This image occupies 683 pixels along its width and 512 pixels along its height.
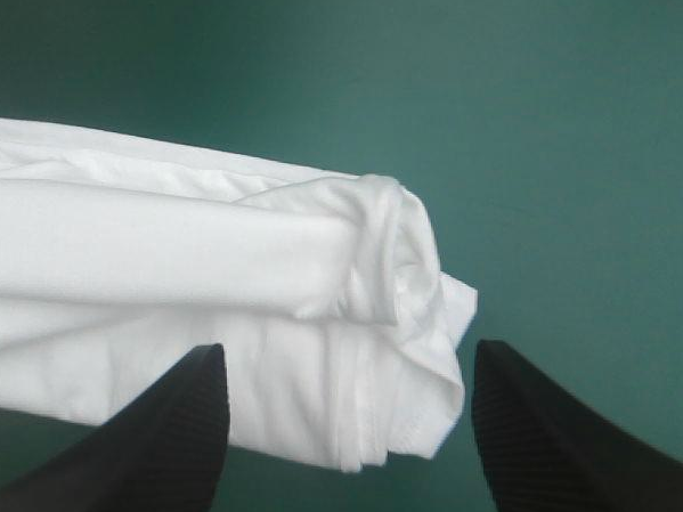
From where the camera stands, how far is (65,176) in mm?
256

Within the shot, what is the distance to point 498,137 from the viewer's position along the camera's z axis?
0.811 ft

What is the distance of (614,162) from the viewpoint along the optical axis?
244 millimetres

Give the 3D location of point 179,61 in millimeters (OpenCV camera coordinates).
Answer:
(-74, -90, 257)

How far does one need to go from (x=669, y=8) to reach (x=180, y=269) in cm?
24.0

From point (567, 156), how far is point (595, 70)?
0.039 m

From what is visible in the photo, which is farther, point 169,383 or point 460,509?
point 460,509

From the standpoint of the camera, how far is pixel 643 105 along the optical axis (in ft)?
0.794

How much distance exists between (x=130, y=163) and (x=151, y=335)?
0.078 m

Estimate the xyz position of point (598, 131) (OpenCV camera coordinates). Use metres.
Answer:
(0.111, -0.054, 0.244)

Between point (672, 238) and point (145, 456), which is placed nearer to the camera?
point (145, 456)

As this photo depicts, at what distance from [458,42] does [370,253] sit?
4.02 inches

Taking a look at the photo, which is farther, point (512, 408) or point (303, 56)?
point (303, 56)

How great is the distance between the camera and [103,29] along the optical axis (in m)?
0.259

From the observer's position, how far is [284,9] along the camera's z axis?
0.830 ft

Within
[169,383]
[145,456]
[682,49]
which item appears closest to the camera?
[145,456]

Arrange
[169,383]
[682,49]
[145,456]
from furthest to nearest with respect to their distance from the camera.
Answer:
[682,49]
[169,383]
[145,456]

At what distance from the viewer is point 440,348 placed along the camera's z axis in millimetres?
232

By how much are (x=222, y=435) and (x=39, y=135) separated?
20.2 cm

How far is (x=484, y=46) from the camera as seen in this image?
9.72 inches

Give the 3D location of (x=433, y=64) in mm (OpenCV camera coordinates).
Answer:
(41, -85, 249)

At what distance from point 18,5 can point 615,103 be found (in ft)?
0.905

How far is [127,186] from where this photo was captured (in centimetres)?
25.5
